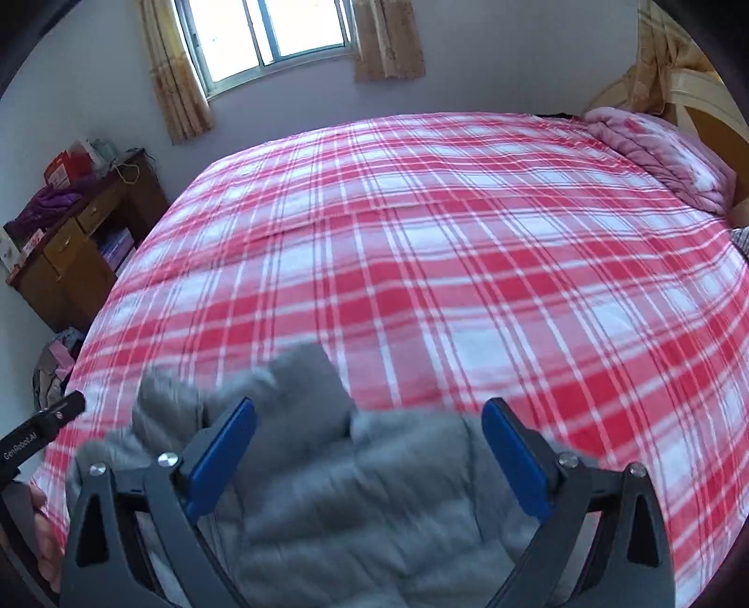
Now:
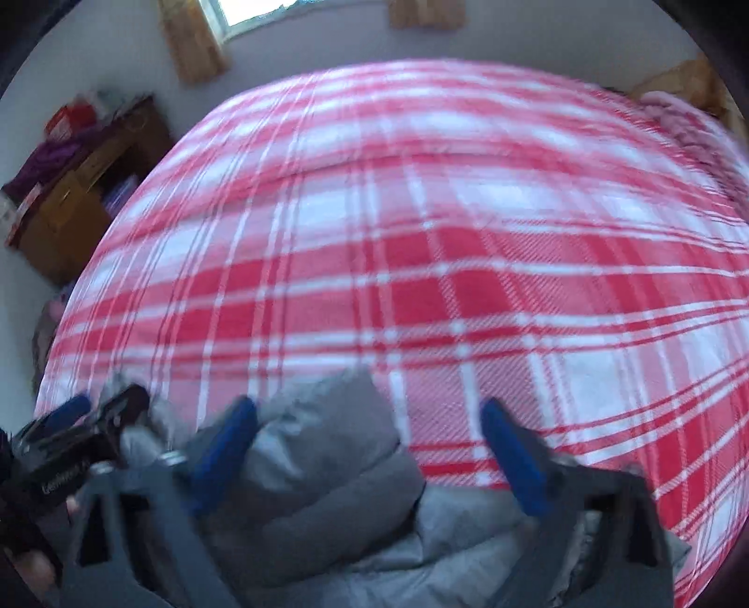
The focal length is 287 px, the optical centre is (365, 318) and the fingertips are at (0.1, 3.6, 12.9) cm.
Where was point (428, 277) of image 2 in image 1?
[362, 296]
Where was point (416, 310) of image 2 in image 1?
[353, 316]
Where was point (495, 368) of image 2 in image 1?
[403, 345]
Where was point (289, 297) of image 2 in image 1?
[276, 317]
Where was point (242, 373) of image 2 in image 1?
[246, 365]
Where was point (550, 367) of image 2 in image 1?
[441, 341]
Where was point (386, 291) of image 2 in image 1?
[336, 308]
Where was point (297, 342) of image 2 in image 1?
[281, 342]
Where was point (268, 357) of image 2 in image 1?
[263, 352]
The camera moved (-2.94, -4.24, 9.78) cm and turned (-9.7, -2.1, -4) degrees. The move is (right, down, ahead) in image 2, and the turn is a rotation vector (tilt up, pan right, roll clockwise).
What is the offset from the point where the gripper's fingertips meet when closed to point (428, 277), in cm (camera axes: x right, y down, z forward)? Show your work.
Match in image 1: (362, 296)
Lens distortion: small
Without the rotation = (362, 296) rotated by (9.7, 2.1, 4) degrees = (376, 246)
Disparity in x = 376 - 428 = -52 px
Pixels from centre = 376 - 365 = 11 px
Depth = (focal length * move right - pixels from centre * move ahead) / disparity = (287 * (-2.94) - 11 * 9.78) / (-52) = (-843.78 - 107.58) / (-52) = -951.36 / (-52) = 18.3 cm
Right of the camera = (x - centre x) * depth / focal length = (428 - 365) * 18.3 / 287 = 4.0 cm
Down from the camera = (y - centre y) * depth / focal length = (277 - 318) * 18.3 / 287 = -2.6 cm
Offset = (right, down, depth) - fingertips = (4.0, -2.6, 18.3) - (0.1, 3.6, 12.9) = (3.9, -6.2, 5.4) cm
Would closing now pinch that exact spot? no
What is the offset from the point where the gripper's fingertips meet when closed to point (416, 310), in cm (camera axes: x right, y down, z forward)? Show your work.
Match in image 1: (353, 316)
Lens distortion: small
Without the rotation = (353, 316) rotated by (9.7, 2.1, 4) degrees = (365, 266)
Disparity in x = 365 - 416 = -51 px
Pixels from centre = 365 - 365 = 0 px
Depth = (focal length * move right - pixels from centre * move ahead) / disparity = (287 * (-2.94) - 0 * 9.78) / (-51) = (-843.78 - 0) / (-51) = -843.78 / (-51) = 16.5 cm
Right of the camera = (x - centre x) * depth / focal length = (416 - 365) * 16.5 / 287 = 2.9 cm
Down from the camera = (y - centre y) * depth / focal length = (310 - 318) * 16.5 / 287 = -0.5 cm
Offset = (right, down, depth) - fingertips = (2.9, -0.5, 16.5) - (0.1, 3.6, 12.9) = (2.8, -4.1, 3.6) cm
Would closing now pinch that exact spot? no
